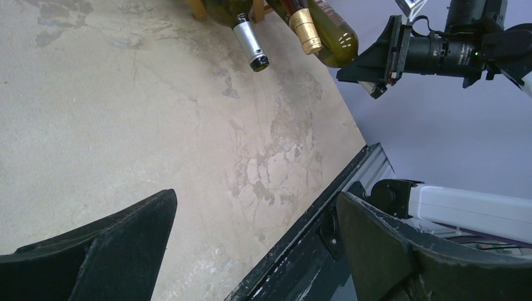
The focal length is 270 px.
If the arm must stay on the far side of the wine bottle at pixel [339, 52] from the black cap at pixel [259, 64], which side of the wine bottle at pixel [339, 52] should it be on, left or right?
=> right
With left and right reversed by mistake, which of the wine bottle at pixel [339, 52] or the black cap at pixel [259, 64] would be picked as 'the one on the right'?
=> the black cap
